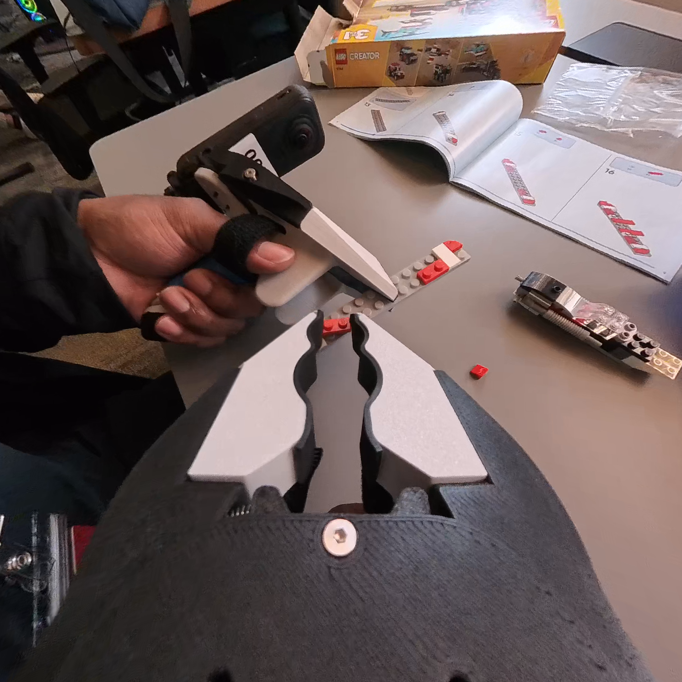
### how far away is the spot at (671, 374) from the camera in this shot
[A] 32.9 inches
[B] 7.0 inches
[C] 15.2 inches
B

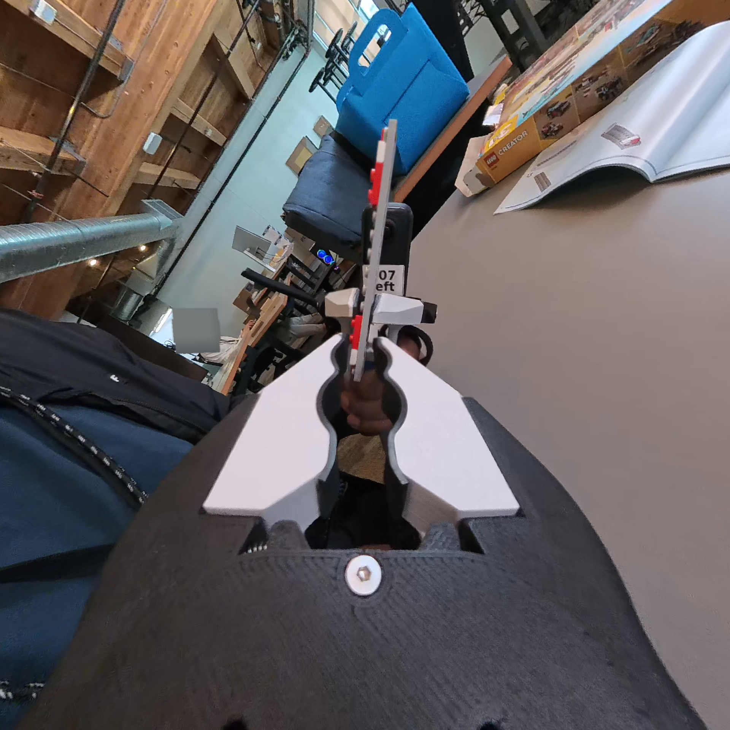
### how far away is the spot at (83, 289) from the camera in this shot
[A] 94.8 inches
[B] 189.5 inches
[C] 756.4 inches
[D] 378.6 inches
B

